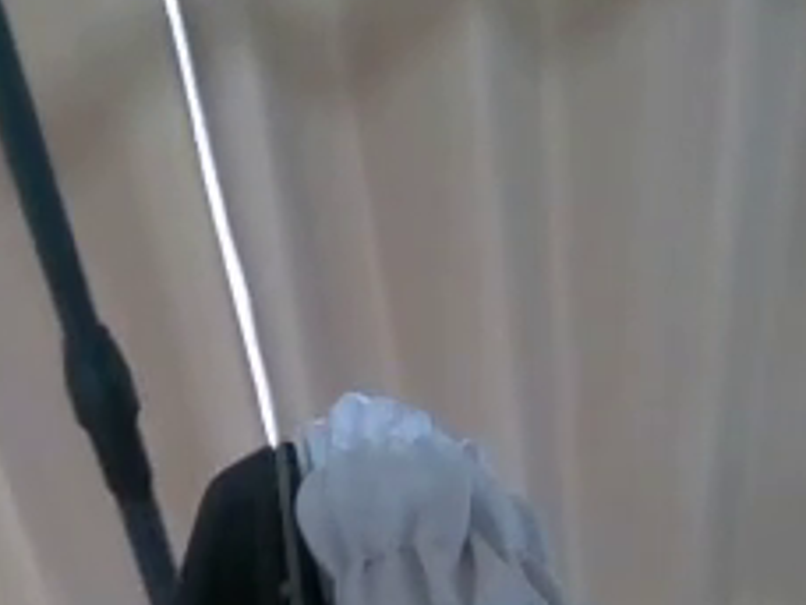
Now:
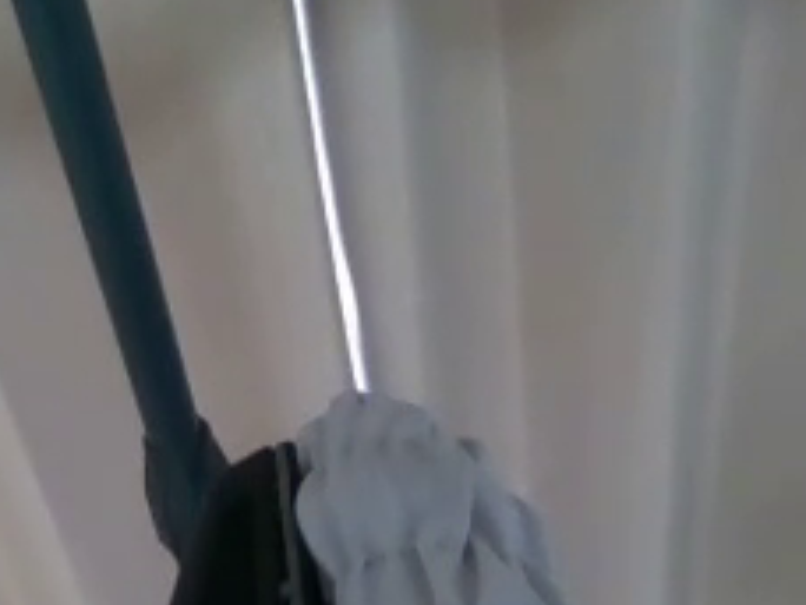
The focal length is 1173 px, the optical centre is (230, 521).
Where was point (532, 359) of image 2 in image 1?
[402, 353]
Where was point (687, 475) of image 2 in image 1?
[544, 454]
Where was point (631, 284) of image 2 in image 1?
[473, 285]
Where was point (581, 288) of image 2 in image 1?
[434, 290]
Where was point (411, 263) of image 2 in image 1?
[292, 268]
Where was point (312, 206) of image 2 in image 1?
[209, 223]
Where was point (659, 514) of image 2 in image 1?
[522, 487]
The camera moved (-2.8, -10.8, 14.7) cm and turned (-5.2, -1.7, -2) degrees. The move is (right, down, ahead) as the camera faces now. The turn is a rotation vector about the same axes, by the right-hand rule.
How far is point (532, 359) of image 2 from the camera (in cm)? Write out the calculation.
Match in image 1: (402, 353)
Lens distortion: small
With the camera's turn undone = (402, 353) rotated by (5.2, 1.7, 2) degrees = (449, 248)
Parallax in y = 248 - 359 = -111 px
Pixels from centre = 248 - 521 = -273 px
Depth = (focal length * move down - pixels from centre * move ahead) / parallax = (1173 * (-10.8) - (-273) * 14.7) / (-111) = (-12668.4 - (-4013.1)) / (-111) = -8655.3 / (-111) = 78.0 cm
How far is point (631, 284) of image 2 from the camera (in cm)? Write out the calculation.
Match in image 1: (473, 285)
Lens distortion: small
With the camera's turn undone = (473, 285) rotated by (5.2, 1.7, 2) degrees = (526, 179)
Parallax in x = 526 - 631 = -105 px
Pixels from centre = 526 - 230 = 296 px
Depth = (focal length * move right - pixels from centre * move ahead) / parallax = (1173 * (-2.8) - 296 * 14.7) / (-105) = (-3284.4 - 4351.2) / (-105) = -7635.6 / (-105) = 72.7 cm
